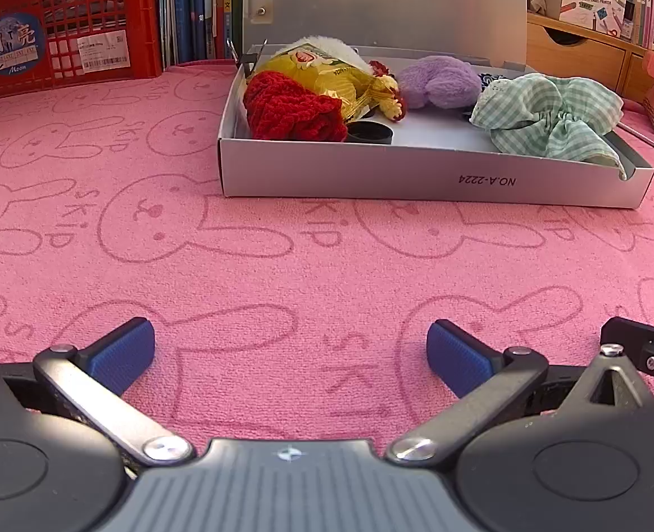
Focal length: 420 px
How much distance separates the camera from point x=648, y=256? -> Point x=648, y=256 appears at a camera distance of 21.6 cm.
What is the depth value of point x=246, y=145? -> Relative to the camera, point x=246, y=145 sits at a depth of 20.5 cm.
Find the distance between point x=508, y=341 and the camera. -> In this image, the depth of point x=508, y=341 is roughly 16.6 cm.
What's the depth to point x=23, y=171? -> Point x=23, y=171 is at a depth of 23.9 cm.
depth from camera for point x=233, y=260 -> Point x=233, y=260 has a depth from the camera of 19.2 cm.
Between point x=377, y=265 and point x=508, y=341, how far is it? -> distance from point x=508, y=341 to point x=377, y=265 is roughly 7.0 cm
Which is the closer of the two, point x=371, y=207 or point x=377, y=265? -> In this photo, of point x=371, y=207 and point x=377, y=265, the one closer to the camera is point x=377, y=265.
